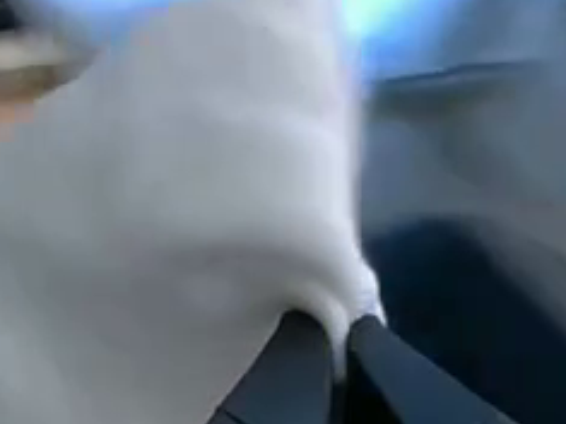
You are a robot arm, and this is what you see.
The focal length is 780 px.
Q1. camera to point (492, 99) distance pls
[A] 1.79 metres
[B] 2.58 metres
A1. [B]

Q2. camera to point (393, 210) distance pls
[A] 0.97 metres
[B] 0.21 metres
[C] 0.45 metres
[D] 2.06 metres
A2. [D]

Q3. camera to point (408, 80) distance pls
[A] 1.17 metres
[B] 0.80 metres
[C] 1.71 metres
[D] 2.52 metres
A3. [D]

Q4. camera to point (514, 210) distance pls
[A] 0.85 metres
[B] 1.37 metres
[C] 3.55 metres
[D] 2.21 metres
A4. [D]

